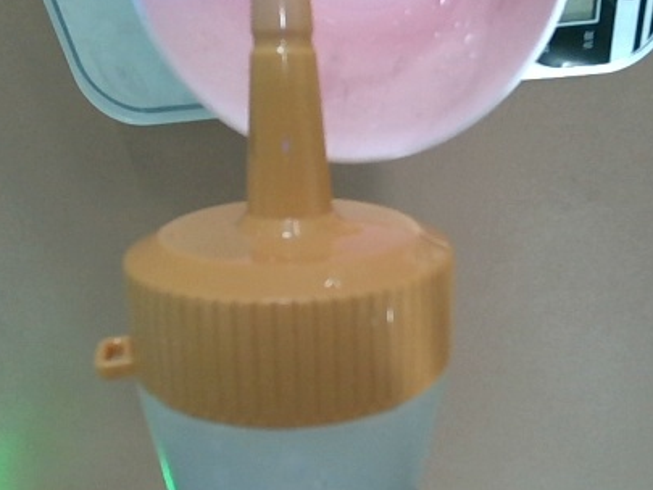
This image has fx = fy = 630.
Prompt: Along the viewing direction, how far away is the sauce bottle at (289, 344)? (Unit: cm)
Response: The depth is 8.1 cm.

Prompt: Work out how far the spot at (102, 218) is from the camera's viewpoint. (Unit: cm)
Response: 29.7 cm or so.

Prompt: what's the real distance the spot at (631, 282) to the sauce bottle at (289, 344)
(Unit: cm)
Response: Straight line: 25.6 cm.

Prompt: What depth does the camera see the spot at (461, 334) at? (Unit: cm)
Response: Roughly 31.8 cm from the viewpoint.

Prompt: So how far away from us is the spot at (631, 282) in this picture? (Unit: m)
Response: 0.288 m from the camera.

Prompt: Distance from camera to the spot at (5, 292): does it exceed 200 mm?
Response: yes

